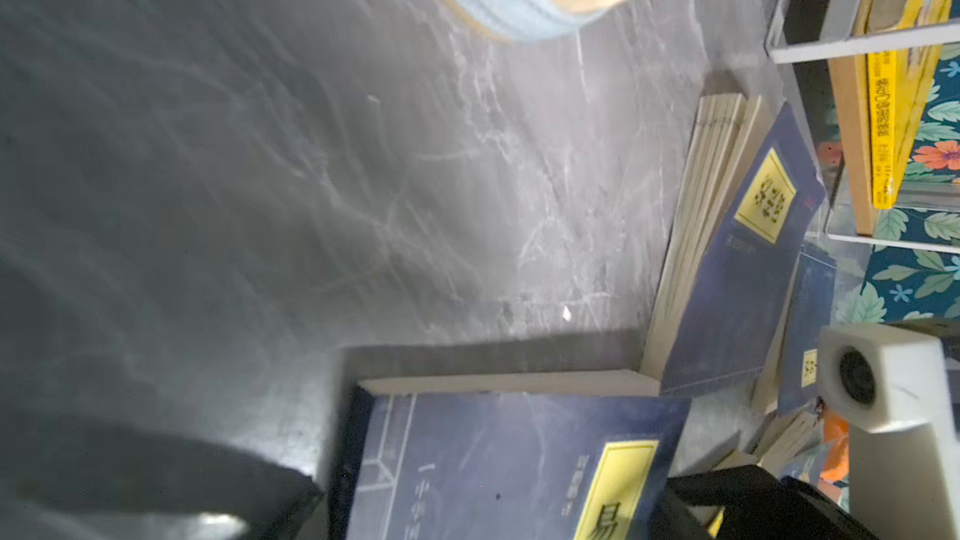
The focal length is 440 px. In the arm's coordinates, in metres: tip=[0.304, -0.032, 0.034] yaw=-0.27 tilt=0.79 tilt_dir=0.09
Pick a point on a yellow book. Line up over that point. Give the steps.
Yellow book: pixel (901, 70)
Spot straight below the gripper: (441, 483)
Offset right in the image ≈ 0.295 m
Offset up in the image ≈ 0.119 m
Image right, in the arm's axes = (cos(yaw), sin(yaw)) = (cos(-0.27), sin(-0.27)) = (0.964, -0.267)
Image up, in the arm's axes = (-sin(yaw), cos(yaw)) = (0.267, 0.964)
Move = offset right * image right + offset up * image up = 0.295 * (0.964, -0.267) + 0.119 * (0.267, 0.964) = (0.316, 0.036) m
Target = tip + move = (0.304, -0.032) + (0.316, 0.036) = (0.620, 0.004) m
Distance to move = sqrt(0.316^2 + 0.036^2) = 0.318 m
Lined up before the move (within 0.02 m)? 0.318 >= 0.02, so no
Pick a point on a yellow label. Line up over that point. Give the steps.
Yellow label: pixel (770, 195)
Spot straight below the gripper: (441, 483)
Offset right in the image ≈ 0.194 m
Offset up in the image ≈ 0.057 m
Image right, in the arm's axes = (cos(yaw), sin(yaw)) = (cos(-0.27), sin(-0.27)) = (0.964, -0.267)
Image up, in the arm's axes = (-sin(yaw), cos(yaw)) = (0.267, 0.964)
Move = offset right * image right + offset up * image up = 0.194 * (0.964, -0.267) + 0.057 * (0.267, 0.964) = (0.202, 0.003) m
Target = tip + move = (0.304, -0.032) + (0.202, 0.003) = (0.506, -0.029) m
Distance to move = sqrt(0.202^2 + 0.003^2) = 0.202 m
Lined up before the move (within 0.02 m)? 0.202 >= 0.02, so no
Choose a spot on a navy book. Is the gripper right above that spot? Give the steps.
Navy book: pixel (731, 317)
Spot straight below the gripper: (441, 483)
Offset right in the image ≈ 0.194 m
Offset up in the image ≈ -0.005 m (as if seen from straight overhead; perspective puts the point's pixel above the landing spot)
Image right, in the arm's axes = (cos(yaw), sin(yaw)) = (cos(-0.27), sin(-0.27)) = (0.964, -0.267)
Image up, in the arm's axes = (-sin(yaw), cos(yaw)) = (0.267, 0.964)
Move = offset right * image right + offset up * image up = 0.194 * (0.964, -0.267) + (-0.005) * (0.267, 0.964) = (0.186, -0.057) m
Target = tip + move = (0.304, -0.032) + (0.186, -0.057) = (0.490, -0.089) m
Distance to move = sqrt(0.186^2 + (-0.057)^2) = 0.195 m
Lined up (within 0.02 m)? 0.195 >= 0.02, so no
